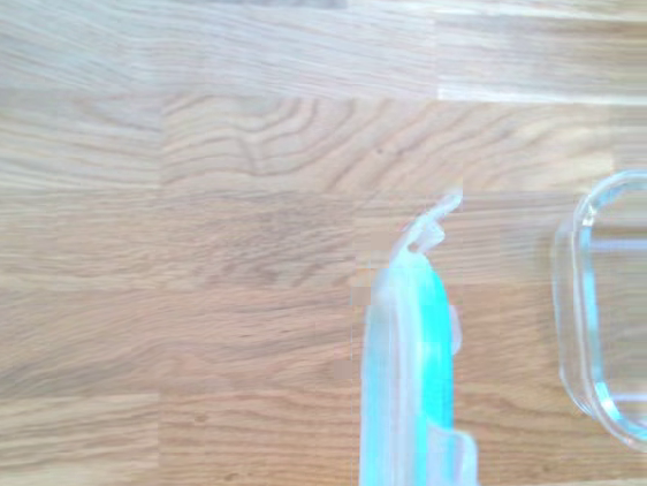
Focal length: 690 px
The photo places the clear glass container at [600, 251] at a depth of 38.1 cm.
